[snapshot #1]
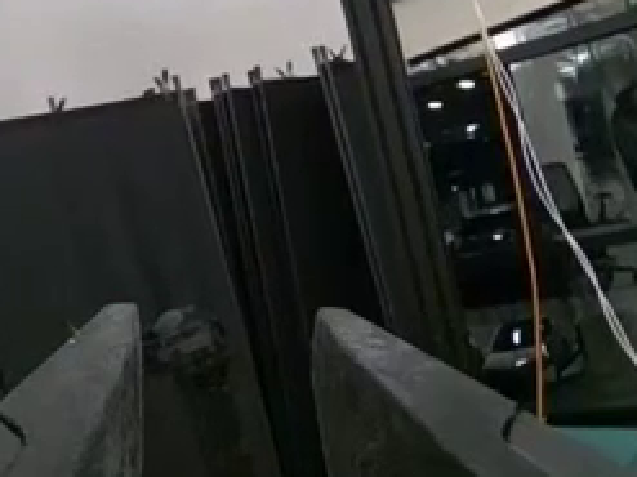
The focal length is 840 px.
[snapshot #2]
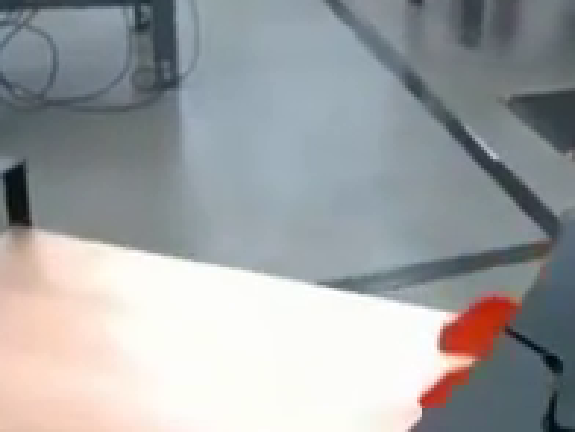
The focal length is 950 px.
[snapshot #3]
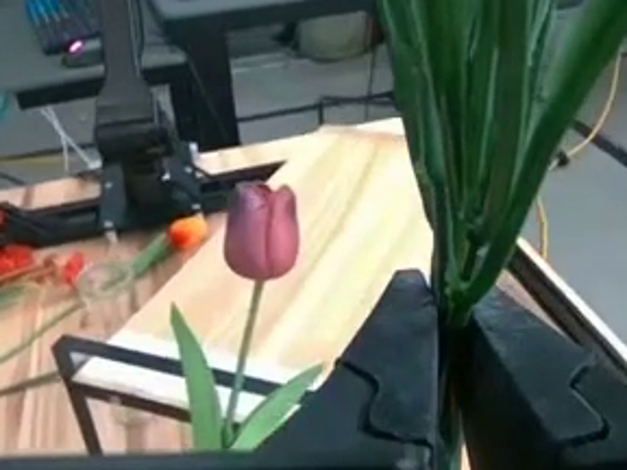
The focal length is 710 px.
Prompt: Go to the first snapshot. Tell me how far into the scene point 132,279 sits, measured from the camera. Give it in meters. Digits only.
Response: 2.62

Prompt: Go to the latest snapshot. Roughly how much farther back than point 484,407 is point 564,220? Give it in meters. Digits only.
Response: 2.27

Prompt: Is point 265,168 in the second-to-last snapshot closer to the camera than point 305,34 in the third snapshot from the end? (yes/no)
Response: yes

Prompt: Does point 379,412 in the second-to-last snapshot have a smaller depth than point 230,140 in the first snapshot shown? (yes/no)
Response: yes

